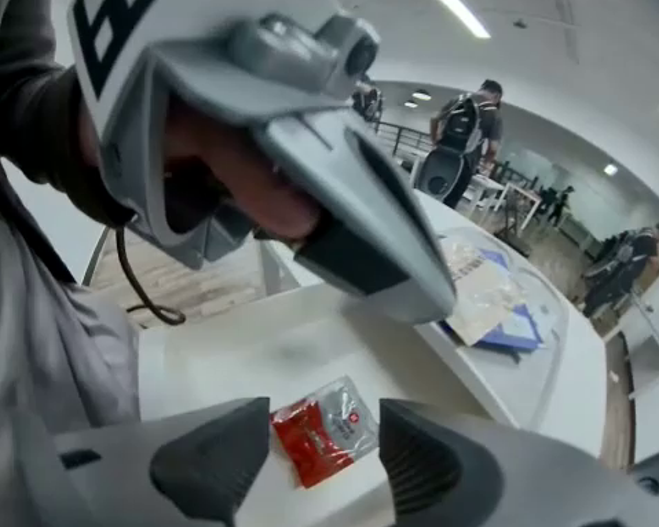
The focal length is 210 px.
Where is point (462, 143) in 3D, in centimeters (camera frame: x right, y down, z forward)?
(100.2, -93.6, 135.8)

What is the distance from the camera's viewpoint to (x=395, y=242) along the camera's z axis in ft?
0.26

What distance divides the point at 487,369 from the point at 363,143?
0.16 meters

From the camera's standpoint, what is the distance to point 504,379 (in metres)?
0.10

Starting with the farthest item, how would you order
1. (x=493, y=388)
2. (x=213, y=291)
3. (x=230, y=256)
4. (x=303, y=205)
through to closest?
(x=230, y=256), (x=213, y=291), (x=493, y=388), (x=303, y=205)

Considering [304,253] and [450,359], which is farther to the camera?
[450,359]

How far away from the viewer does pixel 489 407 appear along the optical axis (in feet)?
0.29

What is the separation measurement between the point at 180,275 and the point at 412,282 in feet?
5.24

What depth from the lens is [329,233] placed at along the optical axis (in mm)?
79

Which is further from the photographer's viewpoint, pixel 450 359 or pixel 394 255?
pixel 450 359

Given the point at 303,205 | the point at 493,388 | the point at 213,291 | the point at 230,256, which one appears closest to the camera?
the point at 303,205

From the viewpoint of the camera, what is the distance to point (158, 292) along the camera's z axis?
112.6 cm

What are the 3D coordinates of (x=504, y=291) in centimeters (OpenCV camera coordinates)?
(12.5, 1.5, 12.3)

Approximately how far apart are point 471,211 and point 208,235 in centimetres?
233.9

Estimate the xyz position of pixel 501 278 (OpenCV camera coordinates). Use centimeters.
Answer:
(12.8, 0.7, 13.1)

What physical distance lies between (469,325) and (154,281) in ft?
5.57

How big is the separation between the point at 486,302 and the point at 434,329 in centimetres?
4.2

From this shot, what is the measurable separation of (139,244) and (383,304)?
2.21 m

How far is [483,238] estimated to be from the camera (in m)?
0.27

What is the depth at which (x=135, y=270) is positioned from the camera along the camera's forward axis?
1242mm

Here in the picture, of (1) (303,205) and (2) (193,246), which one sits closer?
(1) (303,205)

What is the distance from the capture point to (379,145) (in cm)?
11.9

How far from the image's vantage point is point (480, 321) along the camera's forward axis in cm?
11.1
